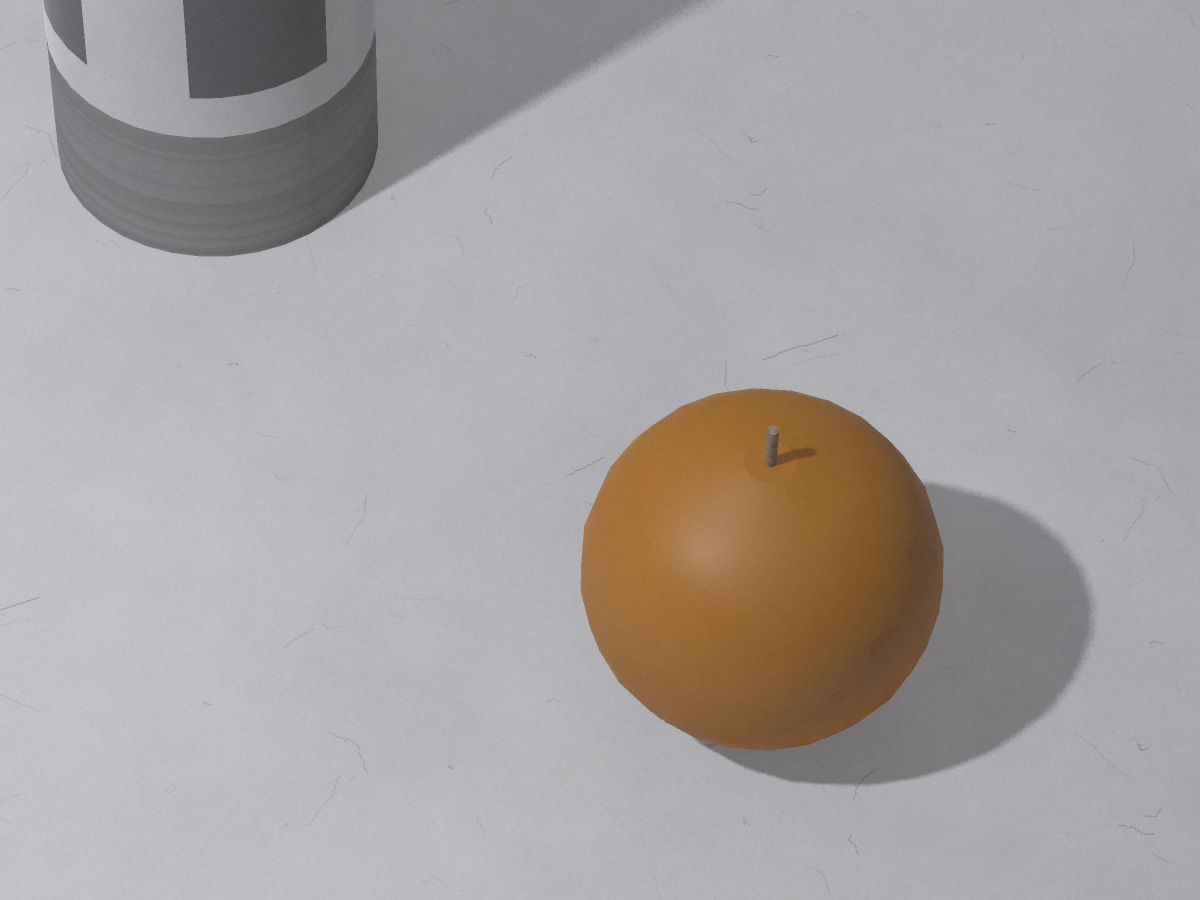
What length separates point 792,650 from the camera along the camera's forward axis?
0.90m

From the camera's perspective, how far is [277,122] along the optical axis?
100.6 cm

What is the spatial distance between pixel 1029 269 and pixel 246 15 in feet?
0.64

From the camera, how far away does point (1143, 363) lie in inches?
40.18

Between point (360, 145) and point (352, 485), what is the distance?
3.60 inches

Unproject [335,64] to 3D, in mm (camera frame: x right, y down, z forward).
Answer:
(-60, -87, 1007)

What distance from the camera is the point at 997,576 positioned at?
980mm

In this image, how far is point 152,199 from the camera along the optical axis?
1.02 meters

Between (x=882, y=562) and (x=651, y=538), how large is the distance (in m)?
0.05

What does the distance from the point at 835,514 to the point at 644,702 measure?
60 millimetres

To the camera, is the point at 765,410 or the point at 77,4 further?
the point at 77,4

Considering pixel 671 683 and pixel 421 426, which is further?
pixel 421 426

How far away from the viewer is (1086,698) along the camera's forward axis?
0.96m

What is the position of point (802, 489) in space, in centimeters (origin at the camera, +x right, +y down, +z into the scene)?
(4.1, 0.8, 90.5)

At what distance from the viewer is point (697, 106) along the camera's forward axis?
106.9 cm

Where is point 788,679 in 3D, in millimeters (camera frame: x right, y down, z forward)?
(38, 47, 904)

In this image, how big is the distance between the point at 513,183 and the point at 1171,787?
22.3cm

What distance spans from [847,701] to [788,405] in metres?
0.06

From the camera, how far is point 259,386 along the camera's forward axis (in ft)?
3.31

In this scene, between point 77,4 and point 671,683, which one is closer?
point 671,683

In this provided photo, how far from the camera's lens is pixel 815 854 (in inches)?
36.68
